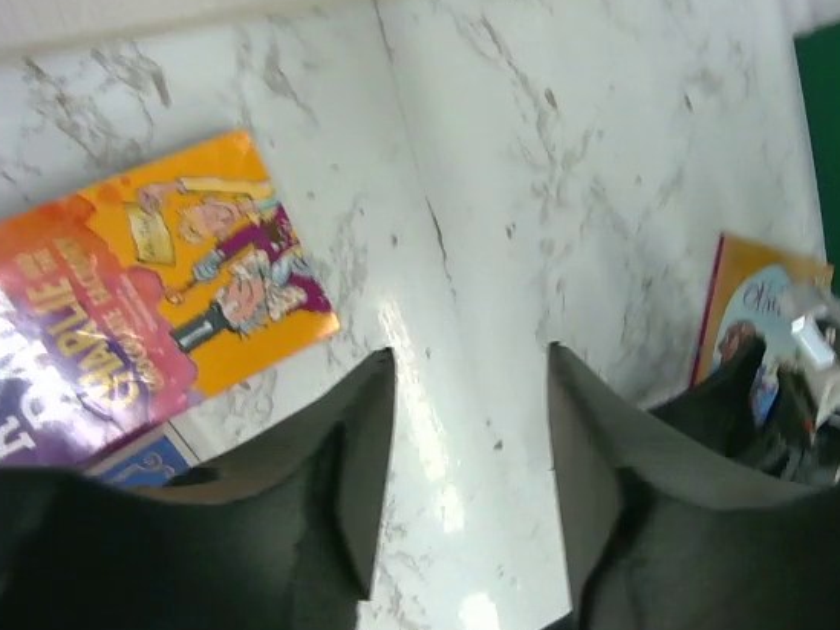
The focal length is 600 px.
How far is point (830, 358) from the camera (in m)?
0.334
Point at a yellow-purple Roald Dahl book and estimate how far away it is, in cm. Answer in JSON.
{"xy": [143, 292], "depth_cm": 31.5}
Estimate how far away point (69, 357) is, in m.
0.304
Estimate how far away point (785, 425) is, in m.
0.331
